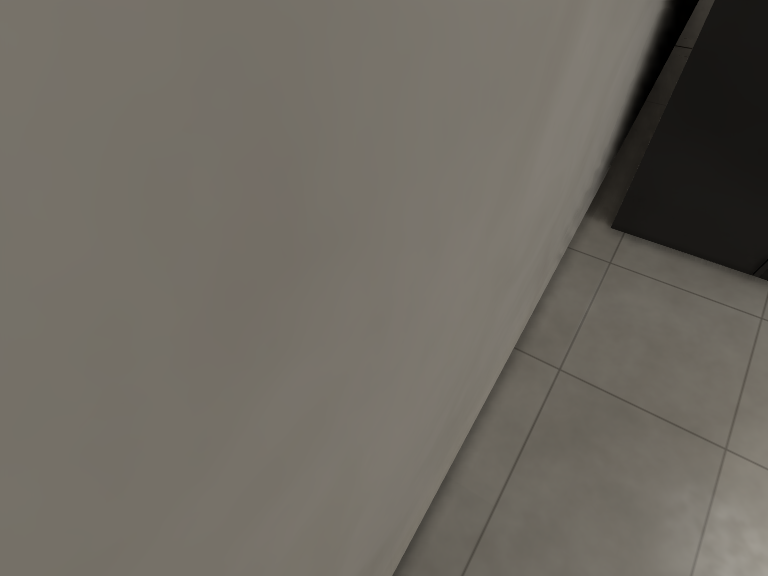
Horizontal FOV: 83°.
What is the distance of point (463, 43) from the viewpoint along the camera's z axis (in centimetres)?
27.0

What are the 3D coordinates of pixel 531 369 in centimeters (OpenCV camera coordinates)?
(45.9, 25.4, 136.2)

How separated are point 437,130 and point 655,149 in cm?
128.0

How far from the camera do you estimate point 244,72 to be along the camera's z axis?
0.147 meters

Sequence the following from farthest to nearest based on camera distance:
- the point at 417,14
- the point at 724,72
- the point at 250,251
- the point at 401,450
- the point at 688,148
the point at 688,148
the point at 724,72
the point at 401,450
the point at 417,14
the point at 250,251

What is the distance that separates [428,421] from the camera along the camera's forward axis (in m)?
0.682

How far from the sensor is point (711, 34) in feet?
3.272

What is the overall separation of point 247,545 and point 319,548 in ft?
0.598

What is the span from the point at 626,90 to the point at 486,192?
3.138ft

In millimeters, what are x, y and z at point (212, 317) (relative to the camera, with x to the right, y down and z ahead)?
(-71, 12, 182)

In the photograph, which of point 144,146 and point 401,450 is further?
point 401,450

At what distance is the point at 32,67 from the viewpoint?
0.326 ft

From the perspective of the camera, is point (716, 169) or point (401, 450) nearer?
point (401, 450)

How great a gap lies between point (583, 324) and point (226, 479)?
1.383 metres

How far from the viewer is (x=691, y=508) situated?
1.114 m

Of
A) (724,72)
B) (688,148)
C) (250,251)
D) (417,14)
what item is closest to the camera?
(250,251)

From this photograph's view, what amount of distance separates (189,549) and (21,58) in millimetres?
244

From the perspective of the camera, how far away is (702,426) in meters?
1.210

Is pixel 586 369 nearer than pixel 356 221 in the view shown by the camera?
No

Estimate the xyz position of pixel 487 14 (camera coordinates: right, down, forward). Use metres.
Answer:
(0.067, -0.176, 0.282)

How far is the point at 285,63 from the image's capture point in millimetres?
160

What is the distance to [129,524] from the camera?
191 millimetres
